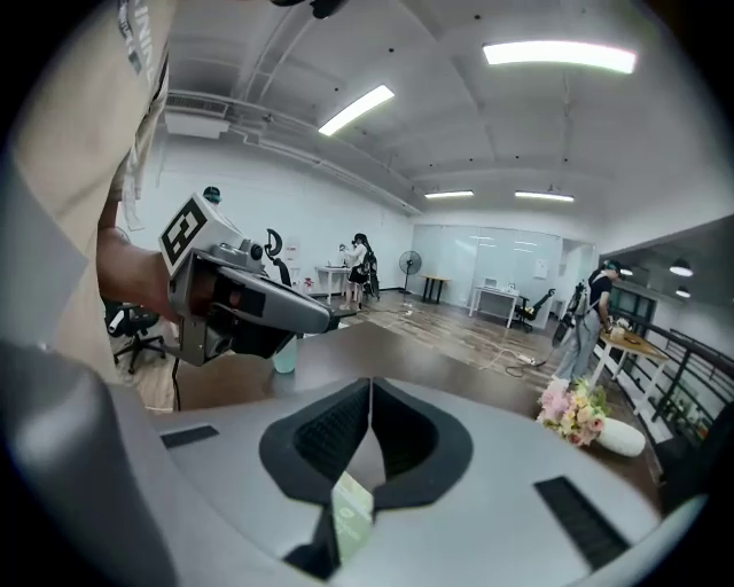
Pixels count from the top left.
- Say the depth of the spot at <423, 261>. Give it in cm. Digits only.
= 546.9
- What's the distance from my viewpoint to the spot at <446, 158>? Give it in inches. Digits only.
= 130.8
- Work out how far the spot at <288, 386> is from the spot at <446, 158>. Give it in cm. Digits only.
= 498.2
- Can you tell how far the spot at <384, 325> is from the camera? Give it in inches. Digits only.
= 116.2
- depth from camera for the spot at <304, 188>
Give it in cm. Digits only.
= 309.3
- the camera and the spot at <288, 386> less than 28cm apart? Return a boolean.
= false
